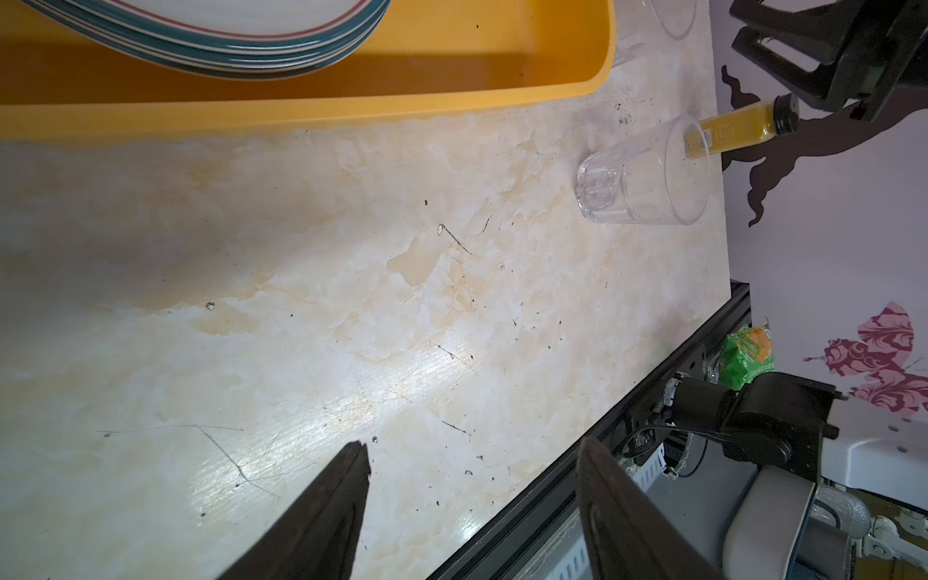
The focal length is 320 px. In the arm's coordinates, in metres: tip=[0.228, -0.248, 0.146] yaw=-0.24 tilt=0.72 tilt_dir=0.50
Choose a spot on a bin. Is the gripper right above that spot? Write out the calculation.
Bin: at (301, 108)
Spot straight below the gripper: (348, 360)
Error right in the picture: about -0.035 m
Error up in the picture: about 0.112 m
Picture right, in the arm's axes = (cos(yaw), sin(yaw)) = (cos(-0.24), sin(-0.24)) = (0.971, -0.238)
Picture up, in the arm's axes = (-sin(yaw), cos(yaw)) = (0.238, 0.971)
Move = error right * picture right + error up * picture up = -0.035 * (0.971, -0.238) + 0.112 * (0.238, 0.971) = (-0.007, 0.117) m
Target = tip + move = (0.228, -0.248) + (-0.007, 0.117) = (0.221, -0.131) m
Distance to move = sqrt((-0.007)^2 + 0.117^2) = 0.117 m
Lined up (within 0.02 m)? 0.117 >= 0.02, so no
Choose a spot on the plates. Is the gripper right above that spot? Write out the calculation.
Plates: at (201, 45)
Spot straight below the gripper: (348, 360)
Error right in the picture: about -0.068 m
Error up in the picture: about 0.138 m
Picture right, in the arm's axes = (cos(yaw), sin(yaw)) = (cos(-0.24), sin(-0.24)) = (0.971, -0.238)
Picture up, in the arm's axes = (-sin(yaw), cos(yaw)) = (0.238, 0.971)
Move = error right * picture right + error up * picture up = -0.068 * (0.971, -0.238) + 0.138 * (0.238, 0.971) = (-0.033, 0.150) m
Target = tip + move = (0.228, -0.248) + (-0.033, 0.150) = (0.195, -0.098) m
Distance to move = sqrt((-0.033)^2 + 0.150^2) = 0.154 m
Lined up (within 0.02 m)? 0.154 >= 0.02, so no
